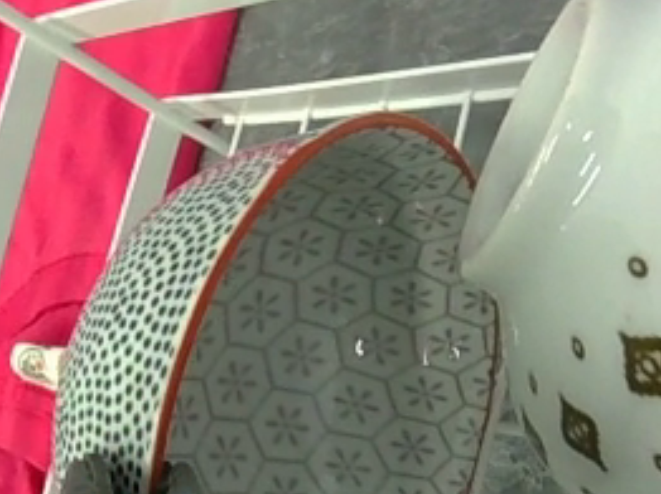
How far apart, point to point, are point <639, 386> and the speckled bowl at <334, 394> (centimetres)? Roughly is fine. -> Approximately 8 cm.
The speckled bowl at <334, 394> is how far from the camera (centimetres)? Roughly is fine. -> Its depth is about 20 cm.
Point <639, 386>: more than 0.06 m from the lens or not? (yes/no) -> Yes
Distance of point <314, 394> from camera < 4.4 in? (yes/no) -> No
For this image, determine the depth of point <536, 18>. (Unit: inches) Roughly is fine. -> It's 12 in away.
